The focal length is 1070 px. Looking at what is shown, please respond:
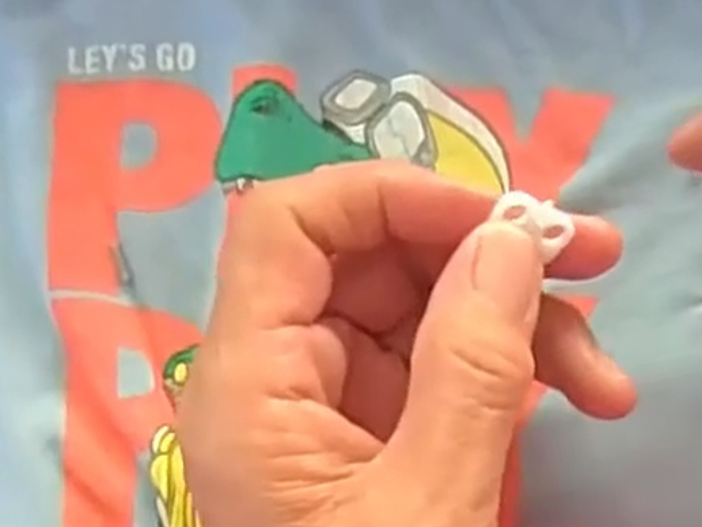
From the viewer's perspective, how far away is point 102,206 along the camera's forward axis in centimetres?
28.7

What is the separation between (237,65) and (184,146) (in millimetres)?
26

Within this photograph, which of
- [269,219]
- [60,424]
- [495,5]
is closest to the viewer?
[269,219]

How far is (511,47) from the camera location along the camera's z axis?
0.985 feet

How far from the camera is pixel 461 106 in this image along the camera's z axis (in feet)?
0.968

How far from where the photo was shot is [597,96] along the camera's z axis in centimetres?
29.4

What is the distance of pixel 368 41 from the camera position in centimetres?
30.0

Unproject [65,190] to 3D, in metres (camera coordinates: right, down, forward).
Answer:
(-0.075, -0.019, 0.288)

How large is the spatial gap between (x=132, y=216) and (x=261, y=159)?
0.038 metres

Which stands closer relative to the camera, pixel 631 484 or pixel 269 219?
pixel 269 219

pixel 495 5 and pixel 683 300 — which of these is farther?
pixel 495 5

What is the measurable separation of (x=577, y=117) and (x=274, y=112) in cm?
8.2

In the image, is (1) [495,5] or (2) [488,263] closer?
(2) [488,263]

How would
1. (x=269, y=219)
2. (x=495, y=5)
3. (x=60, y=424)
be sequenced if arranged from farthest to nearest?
(x=495, y=5), (x=60, y=424), (x=269, y=219)

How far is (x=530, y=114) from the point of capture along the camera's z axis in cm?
29.5

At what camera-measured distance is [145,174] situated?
0.292 m

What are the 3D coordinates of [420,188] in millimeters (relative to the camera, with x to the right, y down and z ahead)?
(14, -15, 211)

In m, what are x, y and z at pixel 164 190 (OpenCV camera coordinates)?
(-0.050, -0.019, 0.291)

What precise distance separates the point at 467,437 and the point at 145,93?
0.506ft

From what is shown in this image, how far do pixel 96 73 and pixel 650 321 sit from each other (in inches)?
6.49

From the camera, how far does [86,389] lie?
0.267 meters

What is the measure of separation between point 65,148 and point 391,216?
0.119 metres

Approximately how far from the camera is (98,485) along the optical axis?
26.0cm
